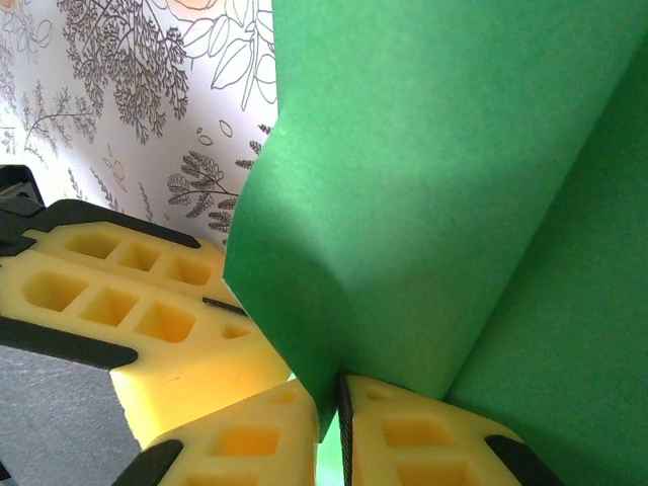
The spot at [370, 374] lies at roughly 0.082 meters from the camera.
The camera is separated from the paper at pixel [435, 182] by 0.063 meters.
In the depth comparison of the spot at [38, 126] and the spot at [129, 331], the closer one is the spot at [129, 331].
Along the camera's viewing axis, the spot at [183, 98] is 0.108 meters out.
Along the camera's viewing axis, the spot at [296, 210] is 0.072 meters out.
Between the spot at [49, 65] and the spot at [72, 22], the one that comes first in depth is the spot at [72, 22].
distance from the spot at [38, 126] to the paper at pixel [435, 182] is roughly 0.215 meters
